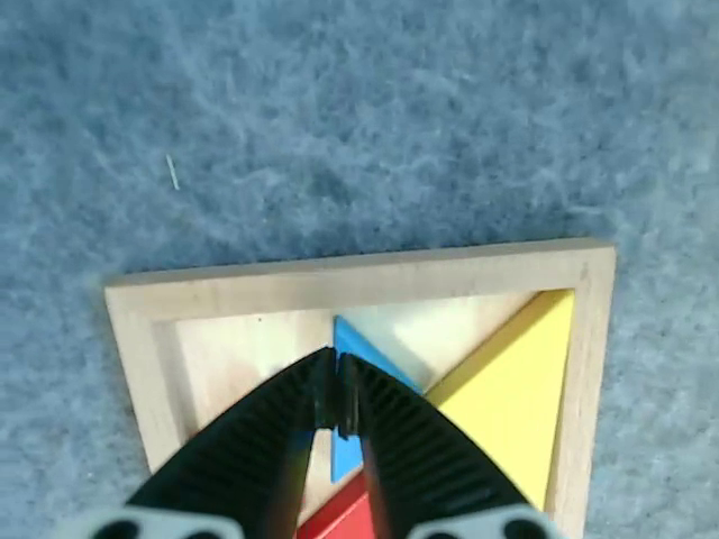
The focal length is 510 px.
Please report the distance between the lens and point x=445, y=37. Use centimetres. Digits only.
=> 10.9
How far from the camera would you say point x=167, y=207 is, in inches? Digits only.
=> 4.6
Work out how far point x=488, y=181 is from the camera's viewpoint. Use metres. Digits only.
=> 0.121
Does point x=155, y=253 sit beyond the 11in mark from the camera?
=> Nope.
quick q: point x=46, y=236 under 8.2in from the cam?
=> Yep.
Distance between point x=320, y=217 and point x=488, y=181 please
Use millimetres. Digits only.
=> 41
